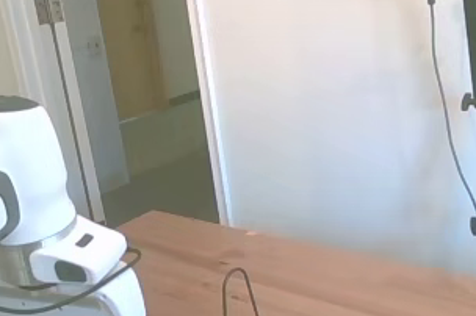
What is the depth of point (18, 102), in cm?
56.2
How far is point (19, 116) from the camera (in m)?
0.552
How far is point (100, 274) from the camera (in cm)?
58.5
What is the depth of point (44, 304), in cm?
63.7
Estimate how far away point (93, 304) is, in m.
0.619
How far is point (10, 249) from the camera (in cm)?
58.4
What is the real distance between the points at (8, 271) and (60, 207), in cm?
7.9
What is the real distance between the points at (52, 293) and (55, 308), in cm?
1.8
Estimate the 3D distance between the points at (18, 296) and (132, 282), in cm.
12.6
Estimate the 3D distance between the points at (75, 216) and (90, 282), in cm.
7.2
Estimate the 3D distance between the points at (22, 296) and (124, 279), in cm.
11.8
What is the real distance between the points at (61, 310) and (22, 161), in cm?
17.3
